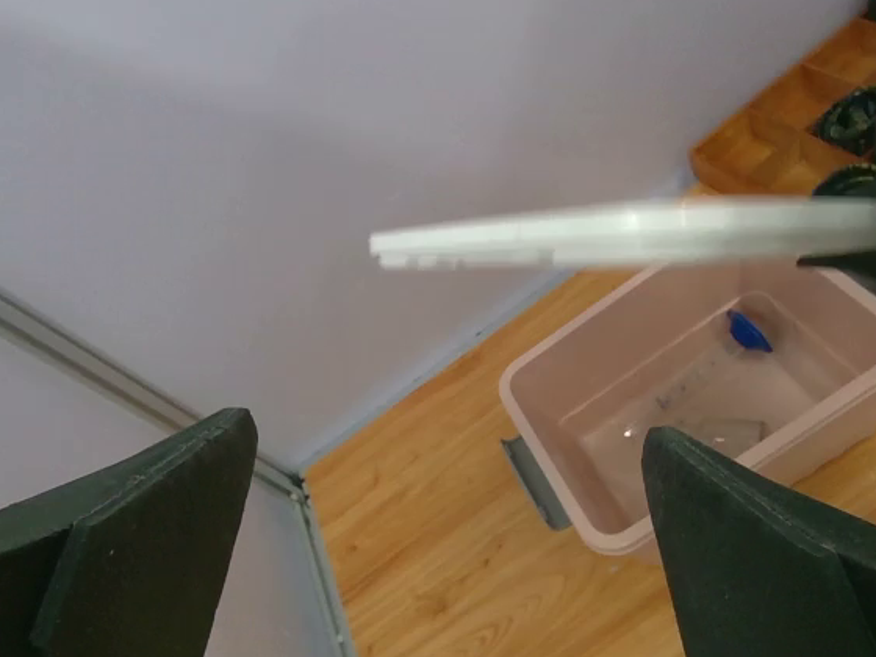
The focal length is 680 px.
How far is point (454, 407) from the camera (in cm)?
85.0
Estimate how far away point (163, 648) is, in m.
0.11
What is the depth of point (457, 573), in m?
0.72
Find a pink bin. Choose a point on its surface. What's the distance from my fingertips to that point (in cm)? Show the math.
Where the fingertips would meet: pixel (445, 431), depth ≈ 14.9 cm
Pink bin: pixel (637, 369), depth ≈ 70.4 cm
Ahead = object depth − fingertip depth = 70.4 − 14.9 = 55.5 cm
Right of the fingertips ≈ 19.8 cm
Down from the fingertips ≈ 0.6 cm
Total distance = √(ahead² + right² + down²) = √(55.5² + 19.8² + 0.6²) = 58.9 cm
